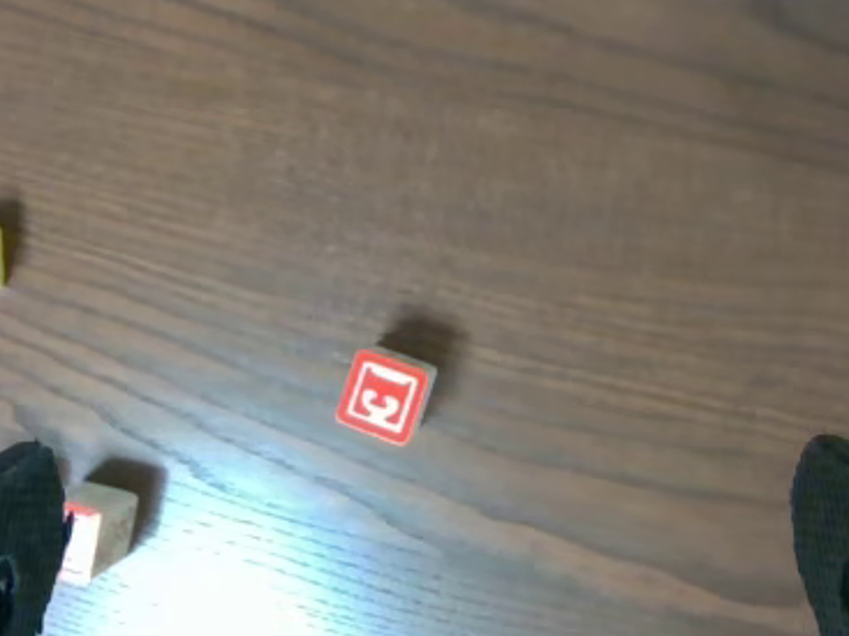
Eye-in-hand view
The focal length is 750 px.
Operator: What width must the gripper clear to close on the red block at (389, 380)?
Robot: approx. 3.1 cm
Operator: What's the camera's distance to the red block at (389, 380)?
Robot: approx. 29.4 cm
